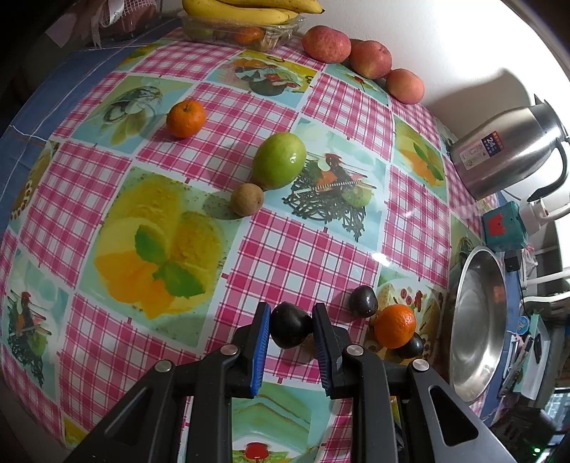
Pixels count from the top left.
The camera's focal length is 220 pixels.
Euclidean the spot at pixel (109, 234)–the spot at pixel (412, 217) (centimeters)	30
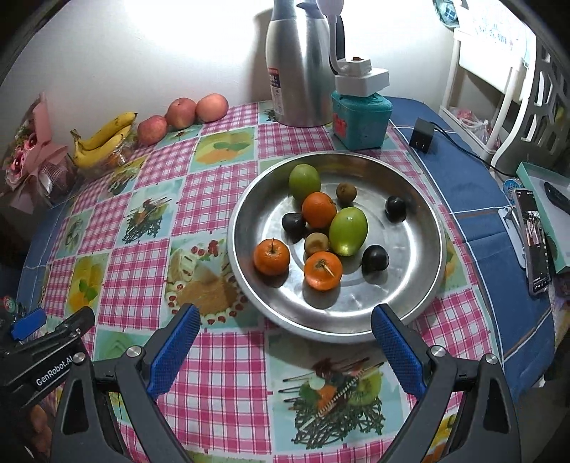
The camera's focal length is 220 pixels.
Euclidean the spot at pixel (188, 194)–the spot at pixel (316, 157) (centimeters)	19
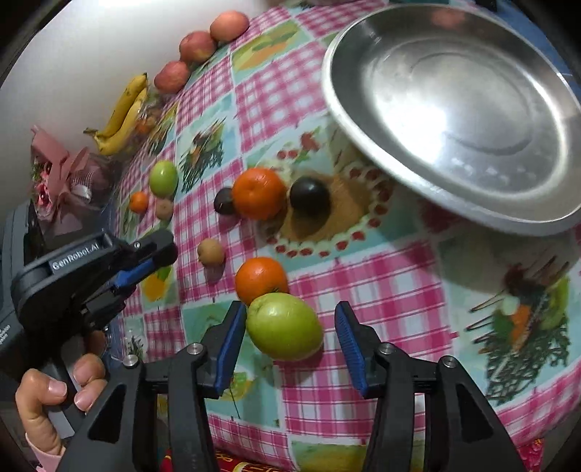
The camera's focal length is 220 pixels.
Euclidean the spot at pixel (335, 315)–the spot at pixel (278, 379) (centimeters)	8
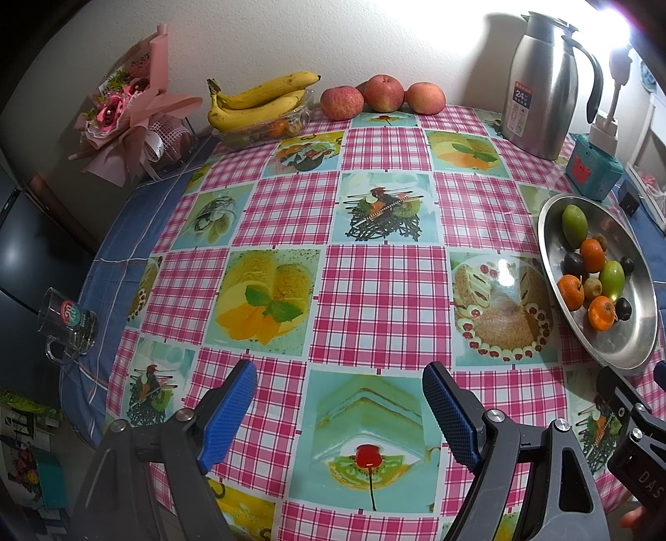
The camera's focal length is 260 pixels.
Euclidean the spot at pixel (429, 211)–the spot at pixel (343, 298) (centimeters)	14
